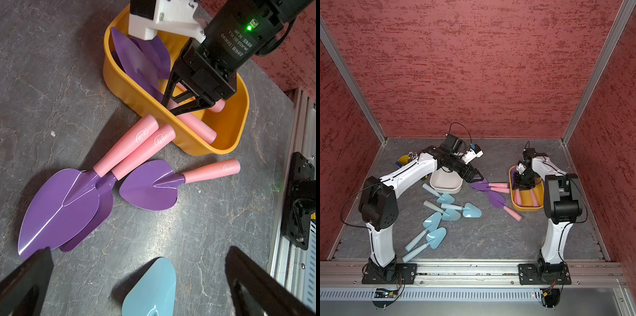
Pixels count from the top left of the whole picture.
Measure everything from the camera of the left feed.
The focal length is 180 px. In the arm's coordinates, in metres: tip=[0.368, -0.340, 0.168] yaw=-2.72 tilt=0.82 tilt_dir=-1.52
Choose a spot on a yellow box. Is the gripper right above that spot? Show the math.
Yellow box: at (234, 126)
Going straight down, the gripper lands at: (95, 230)
Offset right in the image ≈ 0.215 m
Offset up in the image ≈ 0.148 m
Image right, in the arm's axes = (cos(yaw), sin(yaw)) = (cos(-2.72), sin(-2.72)) = (-0.912, -0.409)
Image up, in the arm's axes = (-sin(yaw), cos(yaw)) = (0.409, -0.912)
Move = offset right × image right + offset up × image up = 0.215 × (-0.912, -0.409) + 0.148 × (0.409, -0.912) = (-0.136, -0.223) m
New position = tip + move = (0.368, -0.340) + (-0.136, -0.223) = (0.232, -0.563) m
Length of the move = √((-0.136)² + (-0.223)²) = 0.261 m
Lined up (within 0.02 m)? 0.261 ≥ 0.02, so no
